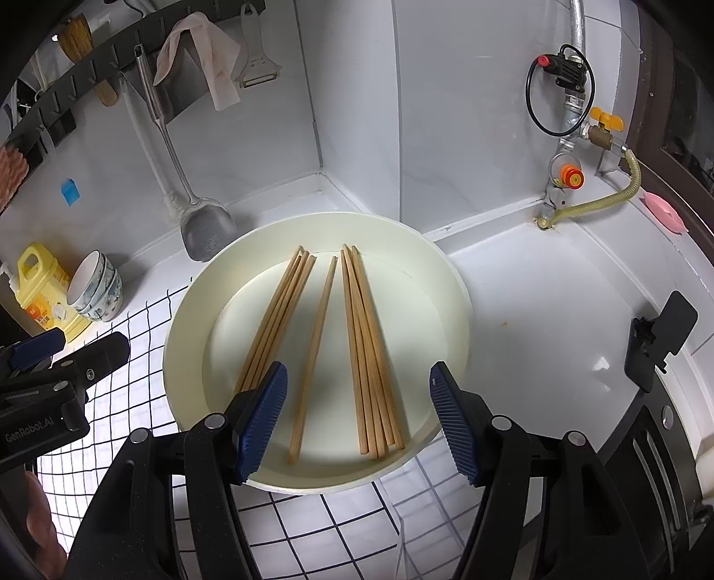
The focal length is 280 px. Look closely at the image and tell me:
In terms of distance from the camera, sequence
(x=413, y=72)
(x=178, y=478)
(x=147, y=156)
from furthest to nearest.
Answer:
1. (x=147, y=156)
2. (x=178, y=478)
3. (x=413, y=72)

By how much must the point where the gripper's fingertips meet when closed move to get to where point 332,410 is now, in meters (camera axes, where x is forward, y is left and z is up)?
(0.100, 0.024, -0.056)

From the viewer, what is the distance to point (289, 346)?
27.1 cm

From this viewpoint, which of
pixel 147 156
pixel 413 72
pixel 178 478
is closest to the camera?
pixel 413 72

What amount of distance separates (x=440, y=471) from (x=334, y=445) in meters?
0.10

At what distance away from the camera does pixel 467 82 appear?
0.19m

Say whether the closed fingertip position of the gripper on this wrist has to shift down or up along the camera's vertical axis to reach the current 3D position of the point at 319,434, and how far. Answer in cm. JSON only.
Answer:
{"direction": "down", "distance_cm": 7.6}

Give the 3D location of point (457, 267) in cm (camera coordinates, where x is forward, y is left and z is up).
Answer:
(34.8, -13.2, 5.0)

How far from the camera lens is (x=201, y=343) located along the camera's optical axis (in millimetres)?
272

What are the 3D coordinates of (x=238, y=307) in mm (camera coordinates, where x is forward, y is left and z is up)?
(308, 144, -3)

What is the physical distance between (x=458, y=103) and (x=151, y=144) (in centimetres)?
43.8

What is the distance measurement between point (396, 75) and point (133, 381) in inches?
18.66

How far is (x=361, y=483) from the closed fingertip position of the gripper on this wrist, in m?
0.08

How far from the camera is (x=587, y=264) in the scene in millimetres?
331

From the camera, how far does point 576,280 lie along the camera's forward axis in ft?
1.04

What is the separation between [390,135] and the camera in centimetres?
23.2

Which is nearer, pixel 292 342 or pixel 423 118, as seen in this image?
pixel 423 118

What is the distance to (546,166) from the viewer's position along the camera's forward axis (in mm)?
335

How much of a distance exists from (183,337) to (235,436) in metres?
0.23

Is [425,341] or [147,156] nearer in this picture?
[425,341]

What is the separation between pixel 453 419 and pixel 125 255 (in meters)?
0.59

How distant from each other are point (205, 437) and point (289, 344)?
0.693ft

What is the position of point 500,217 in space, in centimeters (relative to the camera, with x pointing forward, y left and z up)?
(35.5, -21.2, 12.9)

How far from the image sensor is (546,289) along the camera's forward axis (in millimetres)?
313

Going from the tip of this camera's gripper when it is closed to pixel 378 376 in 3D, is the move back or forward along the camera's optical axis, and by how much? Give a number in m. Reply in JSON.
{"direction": "forward", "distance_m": 0.109}

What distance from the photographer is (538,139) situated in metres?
0.28

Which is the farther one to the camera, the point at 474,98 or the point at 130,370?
the point at 130,370
